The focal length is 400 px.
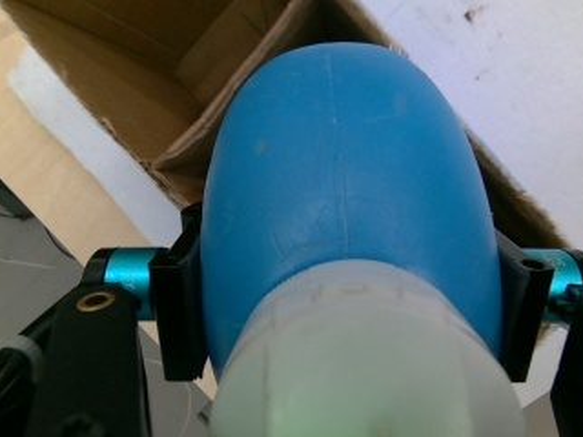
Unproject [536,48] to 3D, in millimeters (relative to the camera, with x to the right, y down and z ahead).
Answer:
(170, -118, 270)

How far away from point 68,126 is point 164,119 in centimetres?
17.9

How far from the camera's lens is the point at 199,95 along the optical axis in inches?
11.59

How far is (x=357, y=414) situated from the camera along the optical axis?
0.154ft

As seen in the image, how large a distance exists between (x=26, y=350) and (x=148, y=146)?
114 mm

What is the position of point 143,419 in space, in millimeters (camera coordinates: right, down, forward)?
(-19, 26, 51)

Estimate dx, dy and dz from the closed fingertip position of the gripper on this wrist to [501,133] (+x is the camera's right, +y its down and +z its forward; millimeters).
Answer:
(141, -69, 168)

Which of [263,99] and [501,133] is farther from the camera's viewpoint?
[501,133]

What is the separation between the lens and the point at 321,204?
7.7 centimetres

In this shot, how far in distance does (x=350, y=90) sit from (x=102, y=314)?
6.6cm

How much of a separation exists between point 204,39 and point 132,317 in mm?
267

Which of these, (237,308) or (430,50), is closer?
(237,308)

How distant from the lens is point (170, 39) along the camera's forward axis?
0.860ft

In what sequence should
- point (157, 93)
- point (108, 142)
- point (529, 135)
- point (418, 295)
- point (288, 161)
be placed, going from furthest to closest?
point (108, 142) → point (529, 135) → point (157, 93) → point (288, 161) → point (418, 295)

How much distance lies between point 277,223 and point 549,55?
0.287m

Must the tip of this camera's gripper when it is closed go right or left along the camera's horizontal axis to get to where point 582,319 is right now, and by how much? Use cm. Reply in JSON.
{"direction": "right", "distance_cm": 4.1}

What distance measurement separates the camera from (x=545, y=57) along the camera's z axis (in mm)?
269

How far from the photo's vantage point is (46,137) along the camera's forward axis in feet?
1.168

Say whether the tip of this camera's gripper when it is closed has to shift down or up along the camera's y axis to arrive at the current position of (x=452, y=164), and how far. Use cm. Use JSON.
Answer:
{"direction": "up", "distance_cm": 1.9}

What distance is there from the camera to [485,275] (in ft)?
0.266

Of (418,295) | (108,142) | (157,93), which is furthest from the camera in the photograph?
(108,142)

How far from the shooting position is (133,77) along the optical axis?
21.5 centimetres

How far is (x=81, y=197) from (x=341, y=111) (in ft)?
1.122

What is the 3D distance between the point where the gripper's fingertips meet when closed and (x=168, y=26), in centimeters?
21.0

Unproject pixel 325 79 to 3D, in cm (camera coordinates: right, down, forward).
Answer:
(0.8, -3.1, 8.9)

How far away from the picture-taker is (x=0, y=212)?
116.1cm
